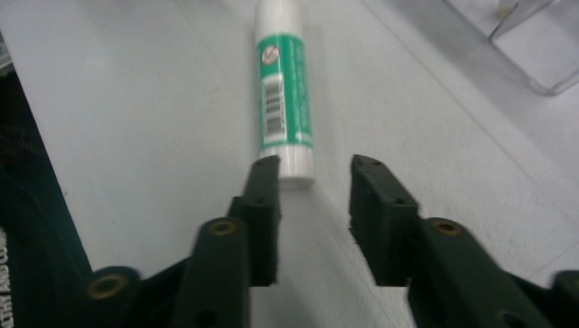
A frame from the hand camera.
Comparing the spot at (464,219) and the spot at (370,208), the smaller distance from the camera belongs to the spot at (370,208).
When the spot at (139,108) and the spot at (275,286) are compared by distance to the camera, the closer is the spot at (275,286).
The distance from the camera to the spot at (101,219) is 15.4 cm.
